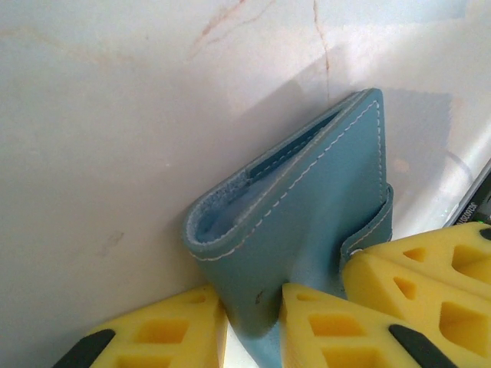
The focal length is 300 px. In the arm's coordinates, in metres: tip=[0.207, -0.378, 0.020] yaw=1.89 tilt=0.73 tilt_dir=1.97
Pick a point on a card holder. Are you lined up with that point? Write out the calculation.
Card holder: pixel (287, 220)
Spot straight below the gripper: (250, 295)
Offset right in the picture ≈ 0.001 m
Offset up in the picture ≈ 0.031 m
Picture right, in the arm's axes = (cos(yaw), sin(yaw)) = (cos(1.89), sin(1.89)) = (-0.314, 0.949)
Picture up, in the arm's axes = (-sin(yaw), cos(yaw)) = (-0.949, -0.314)
Move = offset right × picture right + offset up × picture up = 0.001 × (-0.314, 0.949) + 0.031 × (-0.949, -0.314) = (-0.030, -0.009) m
Goal = tip + move = (0.207, -0.378) + (-0.030, -0.009) = (0.177, -0.387) m
Distance to move = √((-0.030)² + (-0.009)²) = 0.031 m
Lined up (within 0.02 m)? 0.031 ≥ 0.02, so no
